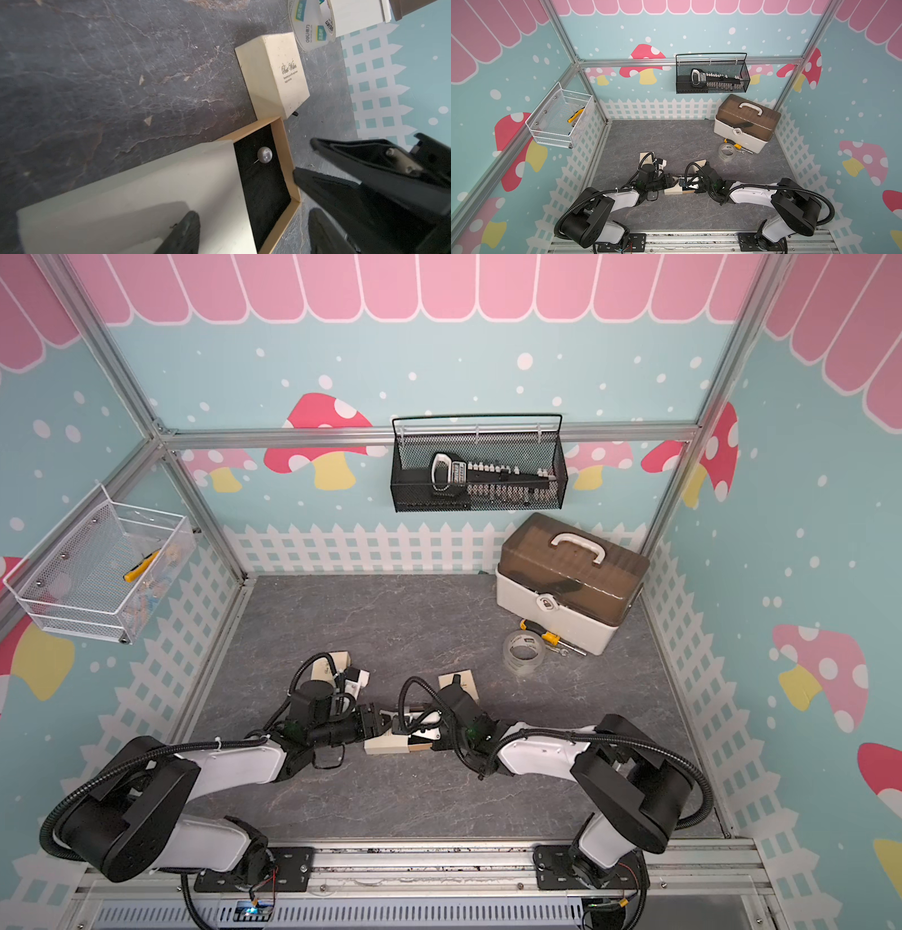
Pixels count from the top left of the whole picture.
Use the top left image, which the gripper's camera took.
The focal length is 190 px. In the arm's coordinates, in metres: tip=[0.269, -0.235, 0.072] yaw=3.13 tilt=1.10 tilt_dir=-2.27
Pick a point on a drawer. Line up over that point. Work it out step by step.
Drawer: at (285, 154)
Spot straight below the gripper: (219, 215)
Error right in the image ~ 0.091 m
Error up in the image ~ 0.039 m
Image right, in the arm's axes = (cos(yaw), sin(yaw)) = (cos(3.13), sin(3.13)) = (-1.000, 0.012)
Image up, in the arm's axes = (-sin(yaw), cos(yaw)) = (-0.012, -1.000)
Move = error right * image right + error up * image up = 0.091 * (-1.000, 0.012) + 0.039 * (-0.012, -1.000) = (-0.091, -0.038) m
New position = tip + move = (0.269, -0.235) + (-0.091, -0.038) = (0.178, -0.273) m
Length of the move = sqrt((-0.091)**2 + (-0.038)**2) = 0.099 m
Already lined up (within 0.02 m)? 0.099 >= 0.02, so no
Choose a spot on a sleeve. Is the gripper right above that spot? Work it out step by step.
Sleeve: at (140, 214)
Spot straight below the gripper: (219, 215)
Error right in the image ~ -0.044 m
Error up in the image ~ 0.006 m
Image right, in the arm's axes = (cos(yaw), sin(yaw)) = (cos(3.13), sin(3.13)) = (-1.000, 0.012)
Image up, in the arm's axes = (-sin(yaw), cos(yaw)) = (-0.012, -1.000)
Move = error right * image right + error up * image up = -0.044 * (-1.000, 0.012) + 0.006 * (-0.012, -1.000) = (0.044, -0.007) m
New position = tip + move = (0.269, -0.235) + (0.044, -0.007) = (0.313, -0.242) m
Length of the move = sqrt(0.044**2 + (-0.007)**2) = 0.045 m
Lined up (within 0.02 m)? 0.045 >= 0.02, so no
